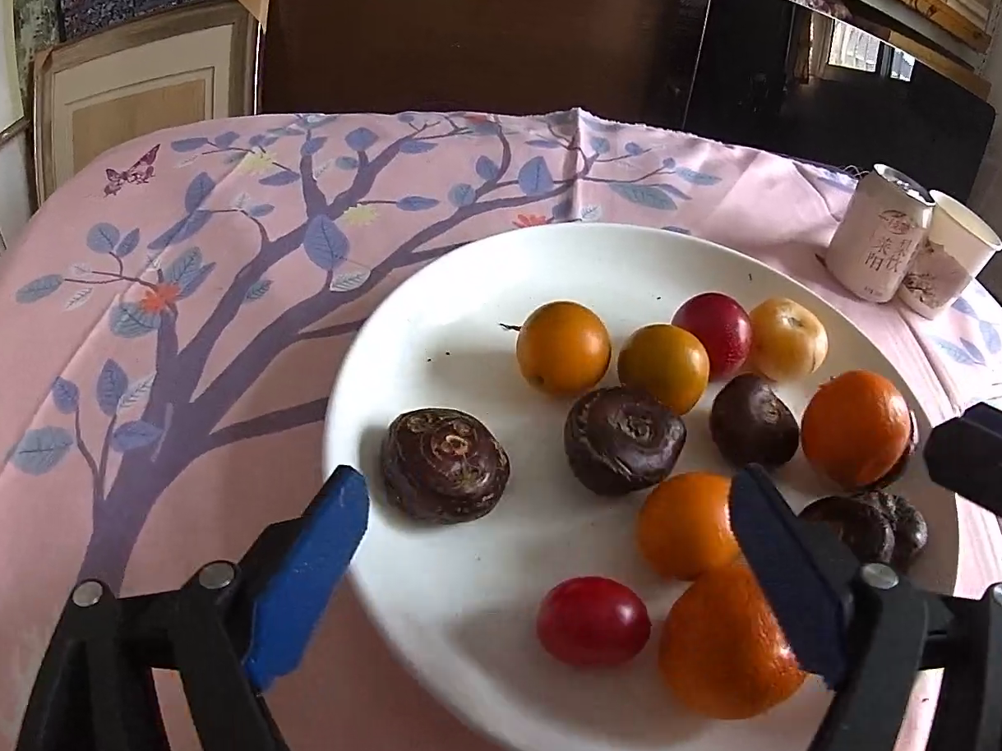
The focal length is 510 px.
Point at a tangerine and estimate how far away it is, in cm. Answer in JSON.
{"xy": [565, 344], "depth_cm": 18.5}
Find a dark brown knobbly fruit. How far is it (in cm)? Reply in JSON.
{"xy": [441, 463], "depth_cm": 14.8}
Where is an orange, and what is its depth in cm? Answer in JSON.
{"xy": [725, 652], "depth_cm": 10.3}
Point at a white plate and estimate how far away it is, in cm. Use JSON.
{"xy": [455, 596], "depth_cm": 13.6}
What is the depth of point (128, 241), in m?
0.245
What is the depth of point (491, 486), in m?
0.152
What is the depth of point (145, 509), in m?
0.139
